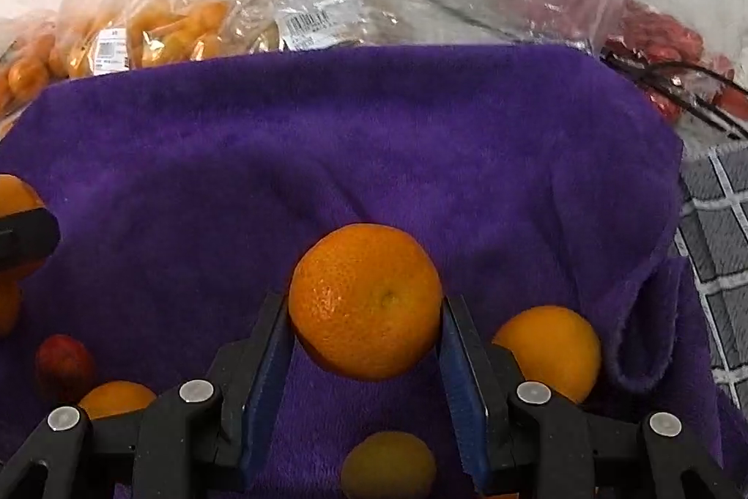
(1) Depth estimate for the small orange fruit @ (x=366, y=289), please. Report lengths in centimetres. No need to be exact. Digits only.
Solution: 10
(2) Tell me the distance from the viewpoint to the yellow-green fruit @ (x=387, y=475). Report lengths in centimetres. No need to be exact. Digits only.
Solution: 10
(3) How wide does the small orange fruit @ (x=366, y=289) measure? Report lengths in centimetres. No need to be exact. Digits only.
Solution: 4
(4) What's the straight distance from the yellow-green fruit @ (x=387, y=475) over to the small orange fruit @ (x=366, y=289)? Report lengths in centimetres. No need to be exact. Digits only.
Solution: 5
